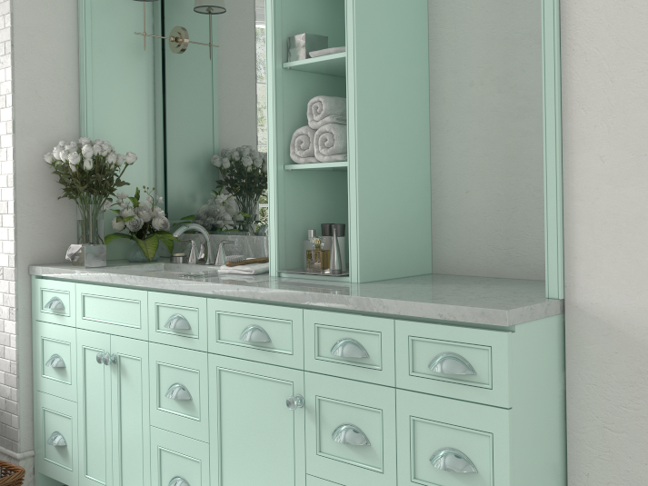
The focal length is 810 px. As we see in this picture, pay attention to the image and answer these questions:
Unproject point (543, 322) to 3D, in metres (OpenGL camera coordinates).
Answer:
(0.64, -0.23, -2.33)

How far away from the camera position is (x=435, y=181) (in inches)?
127

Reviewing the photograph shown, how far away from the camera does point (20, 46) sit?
4093 millimetres

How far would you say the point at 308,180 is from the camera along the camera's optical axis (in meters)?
3.39

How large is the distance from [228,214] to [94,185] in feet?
2.27

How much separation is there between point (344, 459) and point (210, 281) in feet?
2.98

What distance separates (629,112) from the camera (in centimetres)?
222

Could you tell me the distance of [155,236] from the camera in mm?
4148

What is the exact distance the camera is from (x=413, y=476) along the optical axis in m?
2.46

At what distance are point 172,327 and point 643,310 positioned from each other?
1815 millimetres

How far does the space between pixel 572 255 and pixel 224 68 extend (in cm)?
237

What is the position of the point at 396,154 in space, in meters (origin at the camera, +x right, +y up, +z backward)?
(0.28, 0.34, -3.09)

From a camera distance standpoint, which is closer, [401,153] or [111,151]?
[401,153]

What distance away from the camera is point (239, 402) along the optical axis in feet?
9.98

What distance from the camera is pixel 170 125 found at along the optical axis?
451 cm

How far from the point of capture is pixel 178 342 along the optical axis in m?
3.29

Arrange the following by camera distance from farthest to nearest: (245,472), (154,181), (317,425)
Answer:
(154,181) → (245,472) → (317,425)

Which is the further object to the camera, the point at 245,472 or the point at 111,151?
the point at 111,151

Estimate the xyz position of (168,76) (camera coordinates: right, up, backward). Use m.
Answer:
(-0.86, 0.93, -4.50)

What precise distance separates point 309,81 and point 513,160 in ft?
3.11

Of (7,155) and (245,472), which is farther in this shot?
(7,155)

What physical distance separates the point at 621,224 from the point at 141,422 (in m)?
2.21

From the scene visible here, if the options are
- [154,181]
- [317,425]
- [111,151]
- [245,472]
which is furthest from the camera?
[154,181]
